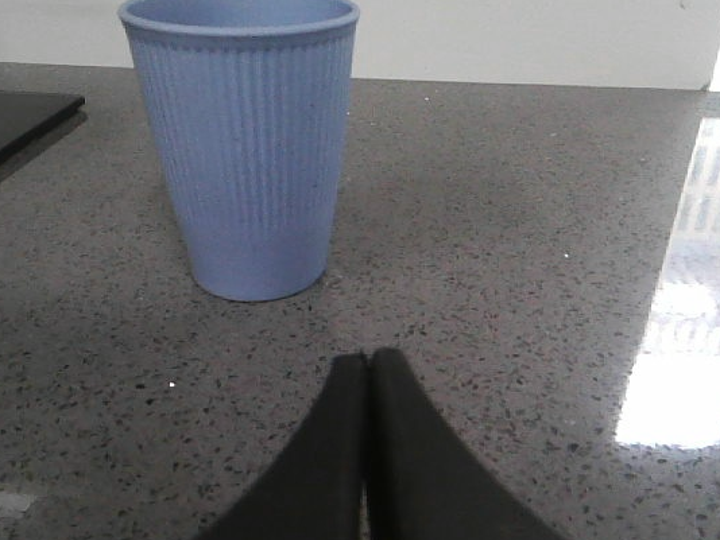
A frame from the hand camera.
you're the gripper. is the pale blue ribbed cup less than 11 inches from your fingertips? Yes
